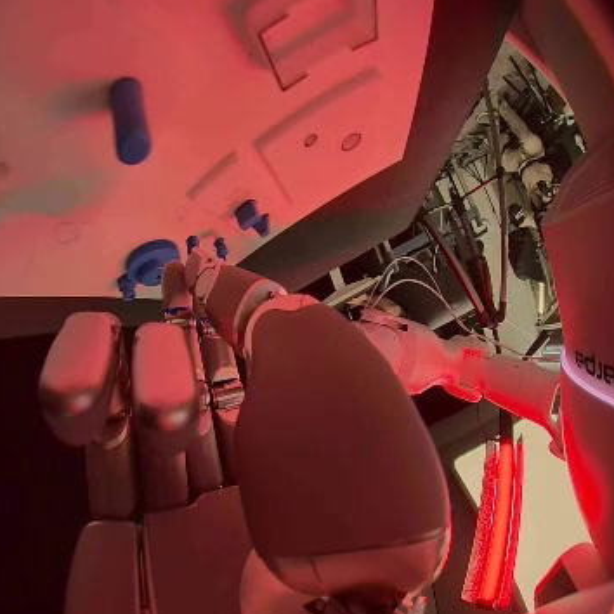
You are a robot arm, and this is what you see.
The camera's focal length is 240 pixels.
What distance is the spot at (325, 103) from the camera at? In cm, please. 16.5 cm
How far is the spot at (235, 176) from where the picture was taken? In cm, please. 19.3 cm
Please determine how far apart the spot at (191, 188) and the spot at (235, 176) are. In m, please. 0.040 m
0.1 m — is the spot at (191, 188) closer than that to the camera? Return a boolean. false
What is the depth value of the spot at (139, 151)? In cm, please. 7.4 cm
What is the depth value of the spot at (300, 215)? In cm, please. 32.4 cm
